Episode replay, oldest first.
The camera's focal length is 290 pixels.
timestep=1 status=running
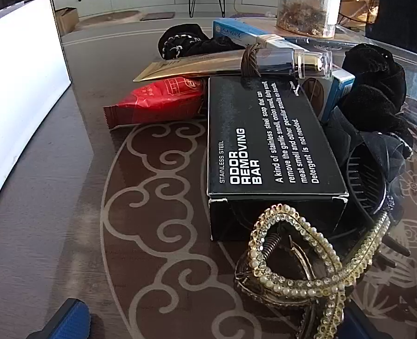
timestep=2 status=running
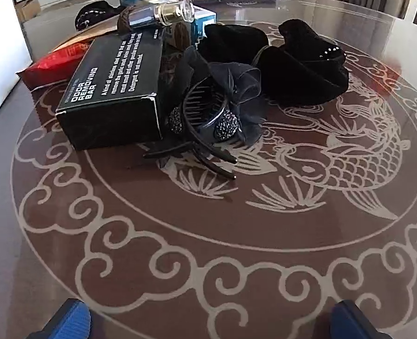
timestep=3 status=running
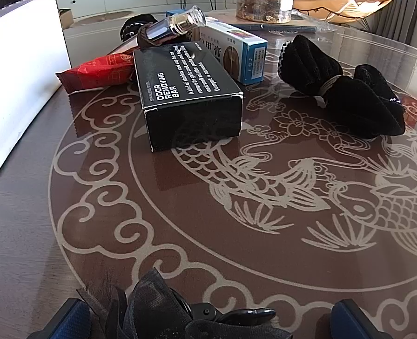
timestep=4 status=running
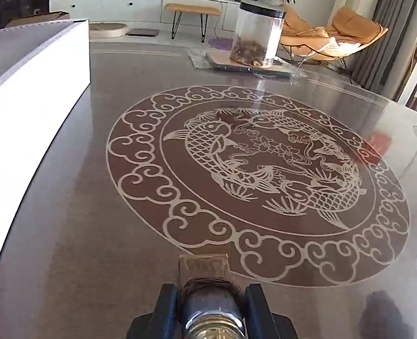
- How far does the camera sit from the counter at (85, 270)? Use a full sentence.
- From the lens, the counter at (85, 270) is about 17.7 cm away.
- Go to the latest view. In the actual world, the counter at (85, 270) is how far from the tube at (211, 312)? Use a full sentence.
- The Euclidean distance from the counter at (85, 270) to the tube at (211, 312) measures 11.9 cm.
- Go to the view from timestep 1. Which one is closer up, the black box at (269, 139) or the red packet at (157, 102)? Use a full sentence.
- Of the black box at (269, 139) and the red packet at (157, 102), the one in front from the camera's view is the black box.
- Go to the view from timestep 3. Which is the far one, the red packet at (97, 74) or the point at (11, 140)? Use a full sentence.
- From the camera's viewpoint, the farther of the red packet at (97, 74) and the point at (11, 140) is the red packet at (97, 74).
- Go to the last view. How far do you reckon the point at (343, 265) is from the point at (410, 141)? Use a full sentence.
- Taking depth into account, the point at (343, 265) and the point at (410, 141) are 40.1 cm apart.
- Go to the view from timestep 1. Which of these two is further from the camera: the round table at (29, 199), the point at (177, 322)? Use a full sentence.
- Checking the round table at (29, 199) against the point at (177, 322), the farther from the camera turns out to be the round table at (29, 199).
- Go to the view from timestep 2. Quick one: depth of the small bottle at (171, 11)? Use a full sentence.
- By my estimate, the small bottle at (171, 11) is 19.5 cm from the camera.
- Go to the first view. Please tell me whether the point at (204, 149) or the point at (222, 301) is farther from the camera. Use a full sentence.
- Given the point at (204, 149) and the point at (222, 301), the farther one from the lens is the point at (204, 149).
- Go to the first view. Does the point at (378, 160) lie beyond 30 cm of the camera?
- No
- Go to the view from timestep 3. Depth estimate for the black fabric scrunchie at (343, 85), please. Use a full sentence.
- The scene depth at the black fabric scrunchie at (343, 85) is 18.5 cm.
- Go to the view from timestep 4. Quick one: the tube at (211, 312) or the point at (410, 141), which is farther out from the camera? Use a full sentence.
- Looking at the point at (410, 141) and the tube at (211, 312), the one further back is the point at (410, 141).
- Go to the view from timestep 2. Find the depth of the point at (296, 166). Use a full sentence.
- In camera coordinates, the point at (296, 166) has a depth of 15.8 cm.
